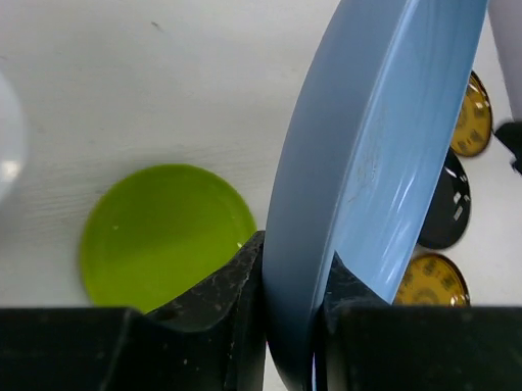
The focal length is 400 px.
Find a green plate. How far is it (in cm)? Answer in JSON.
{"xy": [170, 224], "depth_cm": 35.0}
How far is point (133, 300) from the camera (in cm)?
32.4
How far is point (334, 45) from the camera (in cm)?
8.8
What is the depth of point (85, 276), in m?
0.30
